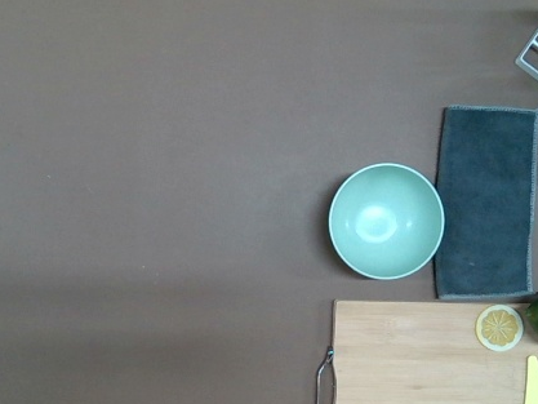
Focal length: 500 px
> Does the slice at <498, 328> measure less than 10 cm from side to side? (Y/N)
Y.
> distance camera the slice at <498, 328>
61.4 cm.
